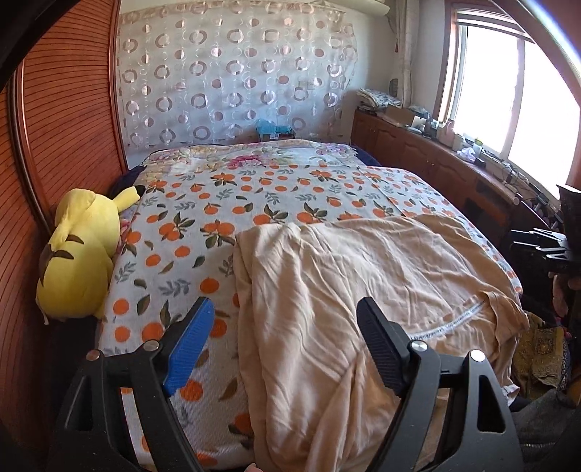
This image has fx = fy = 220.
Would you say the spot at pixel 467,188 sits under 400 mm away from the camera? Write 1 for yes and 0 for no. 0
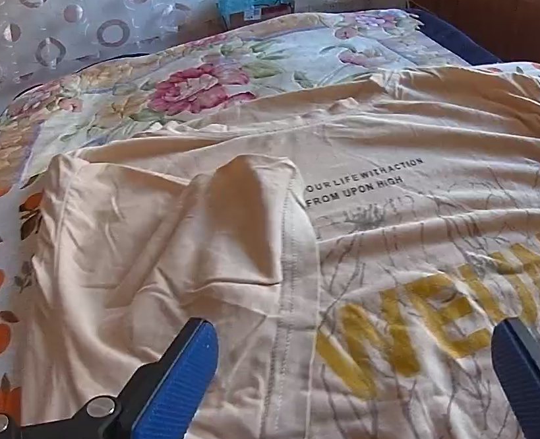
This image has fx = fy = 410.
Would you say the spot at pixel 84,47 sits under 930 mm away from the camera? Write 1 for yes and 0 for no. 0
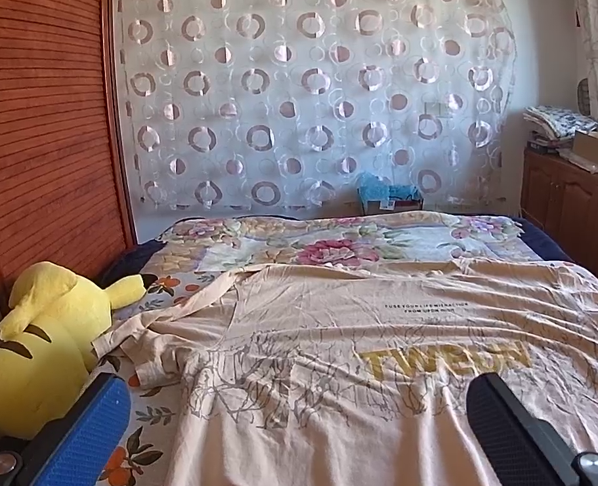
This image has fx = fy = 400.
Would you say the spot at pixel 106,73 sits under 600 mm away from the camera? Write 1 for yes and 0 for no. 0
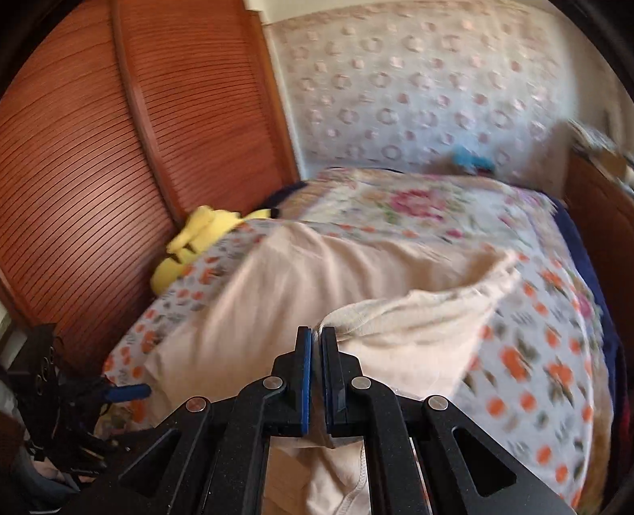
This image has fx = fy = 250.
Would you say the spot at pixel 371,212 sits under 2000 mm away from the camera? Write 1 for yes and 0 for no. 1
